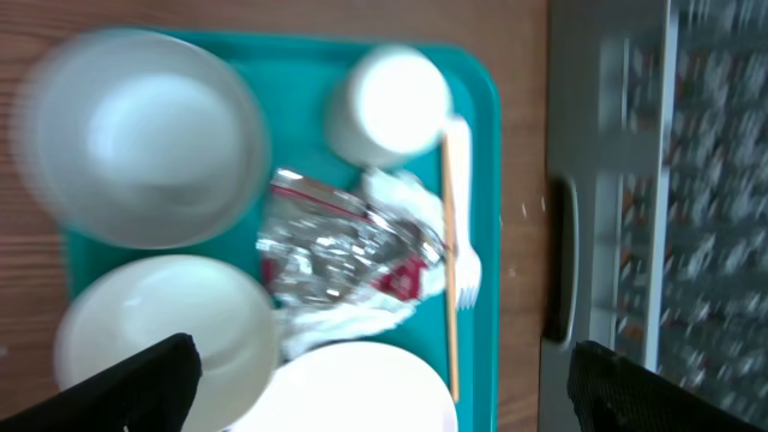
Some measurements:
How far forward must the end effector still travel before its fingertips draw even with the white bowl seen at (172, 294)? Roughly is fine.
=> 0.14 metres
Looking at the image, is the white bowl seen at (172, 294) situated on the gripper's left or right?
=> left
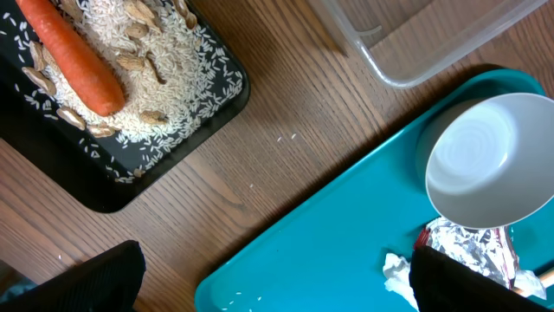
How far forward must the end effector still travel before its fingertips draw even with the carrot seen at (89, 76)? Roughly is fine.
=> 0.15 metres
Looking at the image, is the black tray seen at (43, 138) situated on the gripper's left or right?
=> left
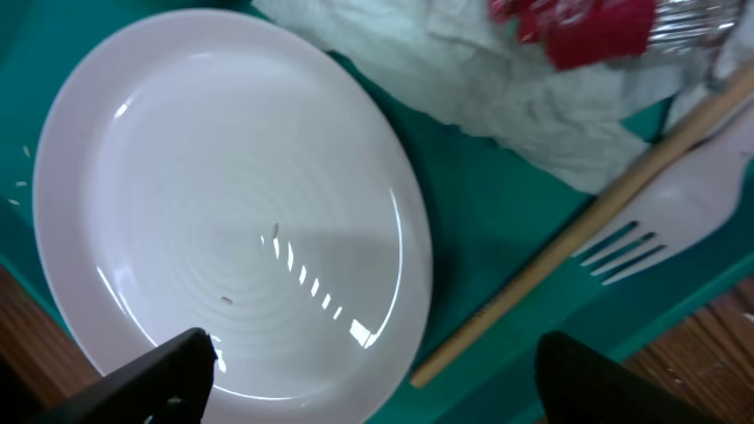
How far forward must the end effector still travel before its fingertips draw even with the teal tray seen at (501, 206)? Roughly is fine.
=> 0.06 metres
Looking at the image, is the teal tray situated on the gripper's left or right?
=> right
